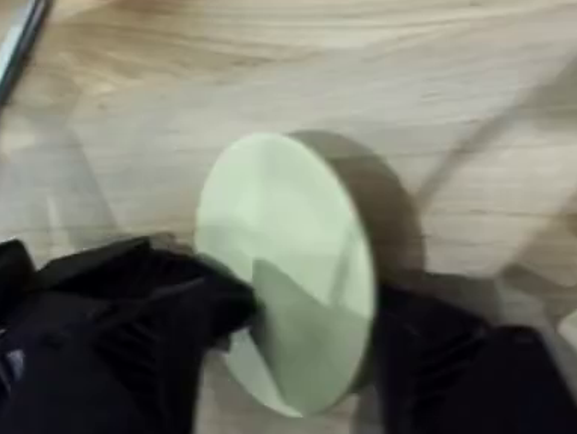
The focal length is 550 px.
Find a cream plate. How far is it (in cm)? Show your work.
Location: (292, 274)
Endpoints: (251, 134), (326, 409)
Span in pixels = sqrt((326 - 251)**2 + (409 - 134)**2) = 285 px
Actual span ~ 11.5 cm
Depth = focal length * actual span / span in pixels = 550 * 11.5 / 285 = 22.2 cm
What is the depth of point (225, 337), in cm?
25.4
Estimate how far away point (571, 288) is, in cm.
19.0
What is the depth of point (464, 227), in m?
0.207
